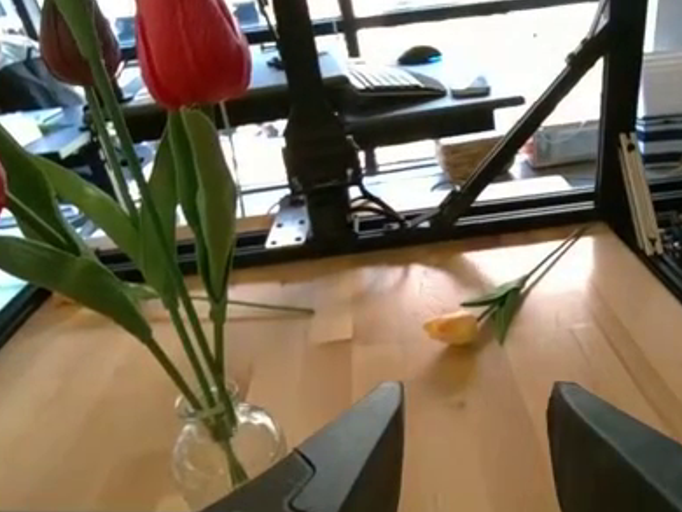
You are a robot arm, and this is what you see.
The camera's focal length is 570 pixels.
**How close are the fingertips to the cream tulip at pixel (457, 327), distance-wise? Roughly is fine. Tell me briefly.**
42cm away.

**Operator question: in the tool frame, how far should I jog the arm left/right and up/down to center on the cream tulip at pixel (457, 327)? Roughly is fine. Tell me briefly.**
Shift 2cm right and 14cm down.

